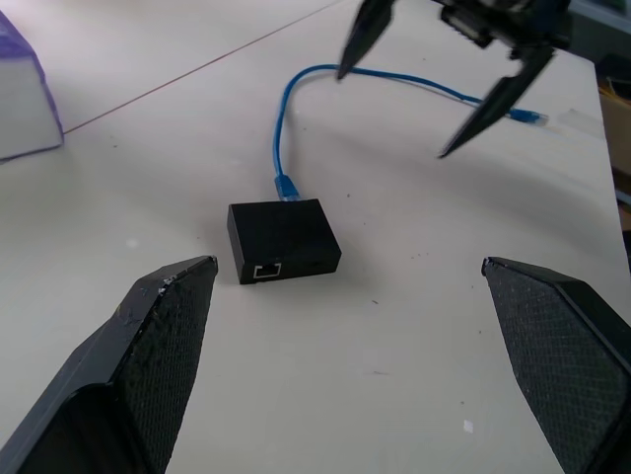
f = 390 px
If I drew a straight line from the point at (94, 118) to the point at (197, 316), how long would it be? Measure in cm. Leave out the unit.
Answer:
24.7
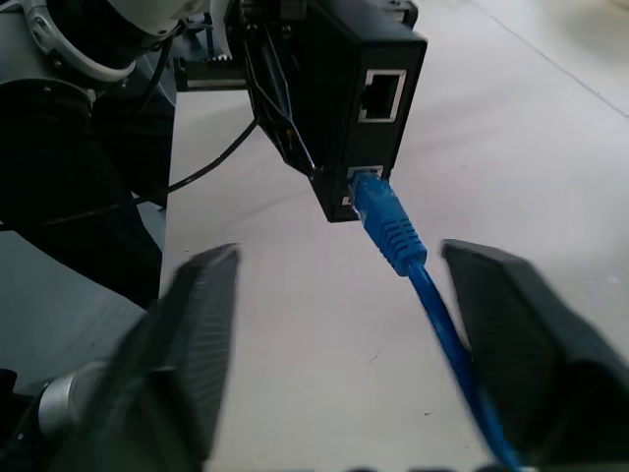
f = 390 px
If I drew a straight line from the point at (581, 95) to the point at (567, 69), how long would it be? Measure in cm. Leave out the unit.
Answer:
4.6
